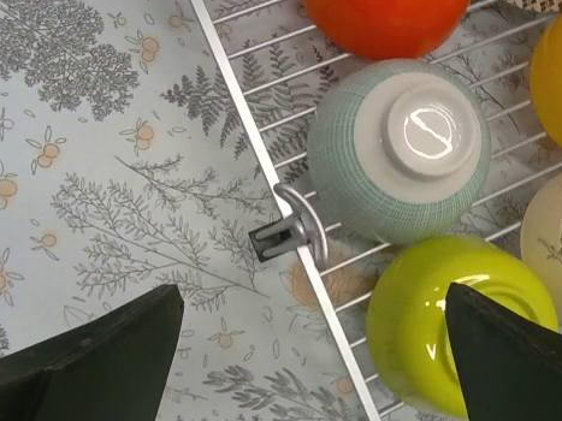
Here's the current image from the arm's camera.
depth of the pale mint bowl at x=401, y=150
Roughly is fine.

23 cm

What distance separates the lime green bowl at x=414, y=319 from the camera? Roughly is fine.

24 cm

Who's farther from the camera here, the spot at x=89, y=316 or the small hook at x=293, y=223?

The spot at x=89, y=316

